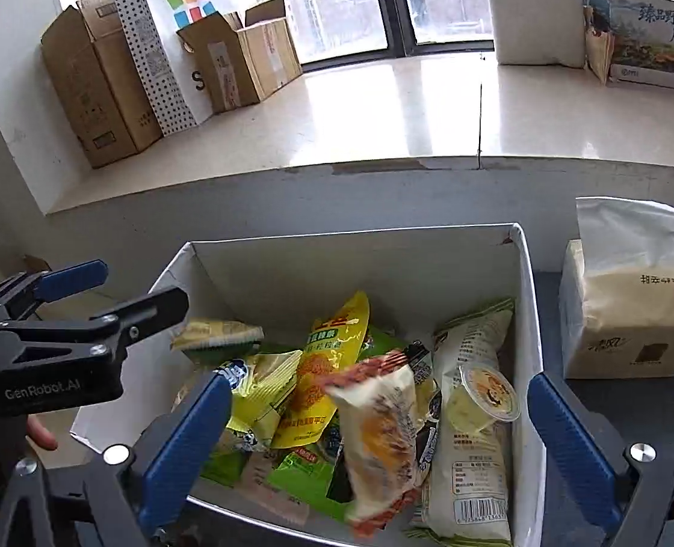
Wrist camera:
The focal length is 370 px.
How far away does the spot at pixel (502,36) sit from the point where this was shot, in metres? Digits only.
0.485
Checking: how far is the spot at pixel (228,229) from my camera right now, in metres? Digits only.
0.468
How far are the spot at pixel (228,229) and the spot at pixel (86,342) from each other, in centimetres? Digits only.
35.7
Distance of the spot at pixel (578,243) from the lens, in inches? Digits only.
9.9
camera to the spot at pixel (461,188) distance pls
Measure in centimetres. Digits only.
31.9
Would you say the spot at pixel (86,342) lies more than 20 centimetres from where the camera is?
no
